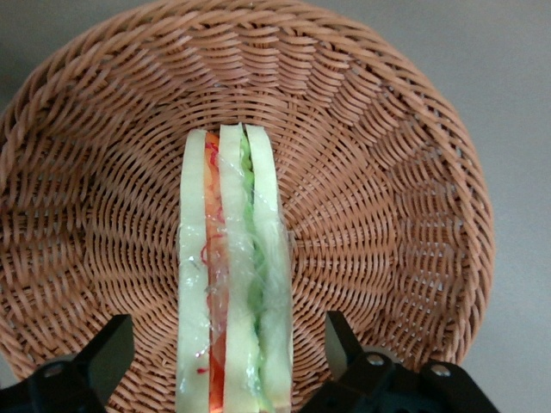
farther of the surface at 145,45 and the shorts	No shorts in view.
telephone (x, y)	Not visible.
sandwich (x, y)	233,284
